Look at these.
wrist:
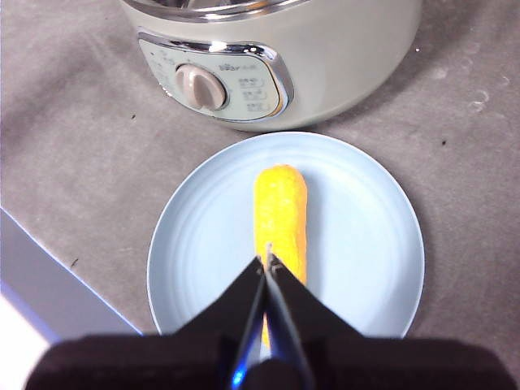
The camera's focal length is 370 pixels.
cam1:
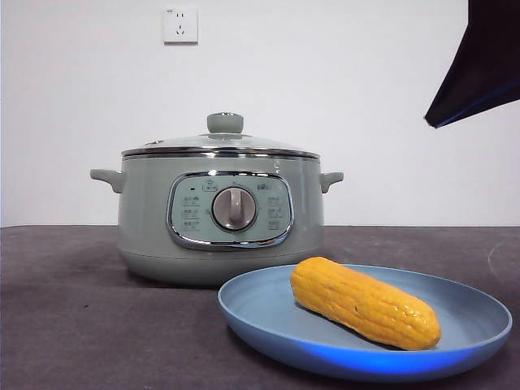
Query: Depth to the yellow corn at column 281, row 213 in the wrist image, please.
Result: 0.256m.
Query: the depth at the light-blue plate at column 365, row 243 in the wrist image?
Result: 0.272m.
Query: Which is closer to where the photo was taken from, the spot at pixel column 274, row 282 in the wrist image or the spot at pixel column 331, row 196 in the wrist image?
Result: The spot at pixel column 274, row 282 in the wrist image.
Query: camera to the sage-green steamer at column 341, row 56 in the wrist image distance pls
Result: 0.254m.
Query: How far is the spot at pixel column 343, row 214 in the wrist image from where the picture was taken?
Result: 0.286m.
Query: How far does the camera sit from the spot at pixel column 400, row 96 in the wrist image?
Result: 0.325m.
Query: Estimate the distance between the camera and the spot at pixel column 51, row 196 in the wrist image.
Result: 0.367m.
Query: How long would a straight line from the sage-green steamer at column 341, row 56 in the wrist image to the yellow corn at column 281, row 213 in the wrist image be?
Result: 0.116m.
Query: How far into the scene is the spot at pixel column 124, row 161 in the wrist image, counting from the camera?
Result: 0.365m.
